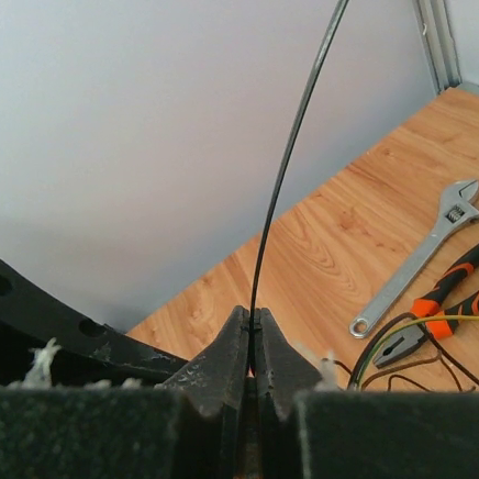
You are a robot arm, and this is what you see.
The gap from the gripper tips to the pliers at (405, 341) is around 13.7 in.
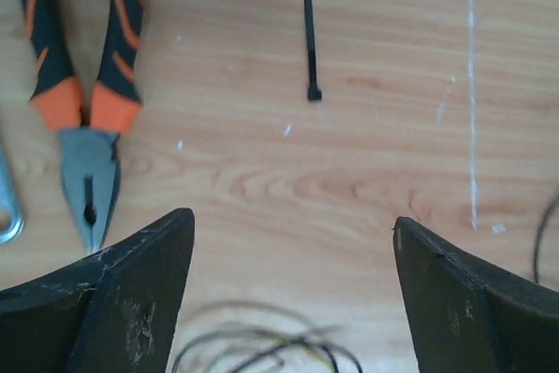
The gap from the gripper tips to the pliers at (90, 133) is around 5.3 in.
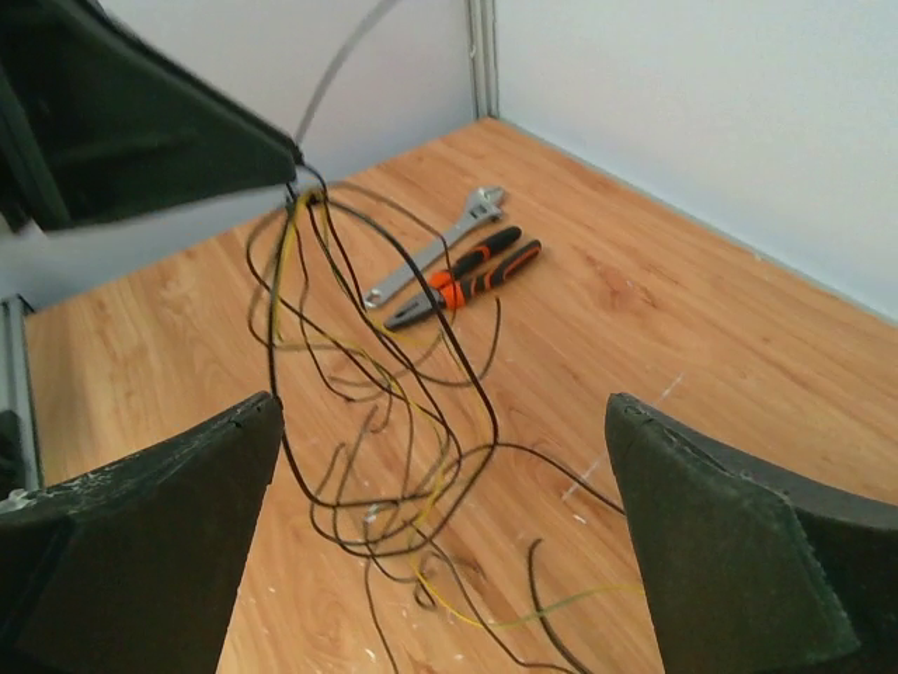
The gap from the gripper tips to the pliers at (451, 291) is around 16.8 in.
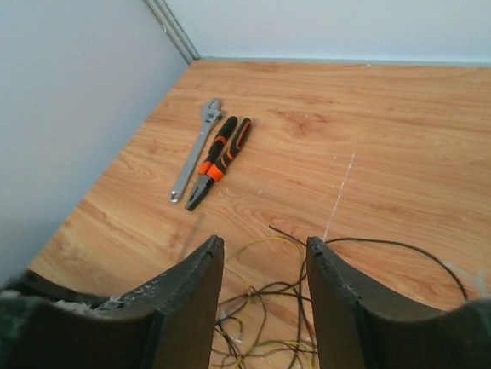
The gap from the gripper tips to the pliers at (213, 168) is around 17.0 in.
